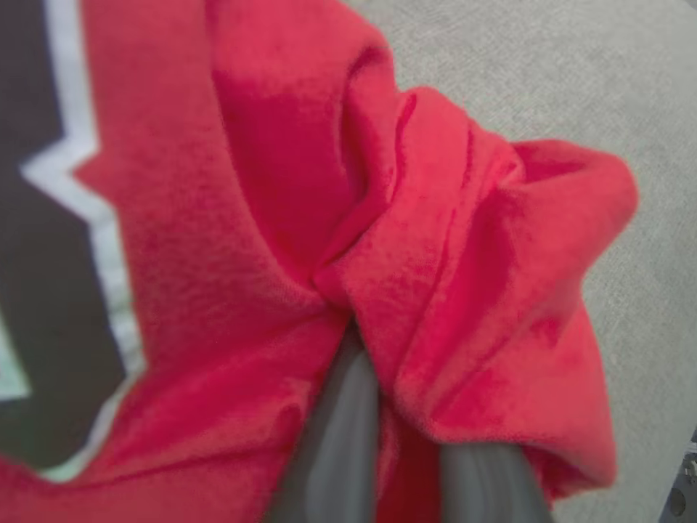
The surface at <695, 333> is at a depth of 15.8 cm.
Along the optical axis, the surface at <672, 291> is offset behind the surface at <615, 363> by 2.2 cm.
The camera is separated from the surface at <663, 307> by 15.7 cm.
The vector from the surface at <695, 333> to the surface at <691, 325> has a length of 0.5 cm.
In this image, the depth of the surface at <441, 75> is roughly 17.0 cm.
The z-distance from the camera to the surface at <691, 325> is 15.8 cm.
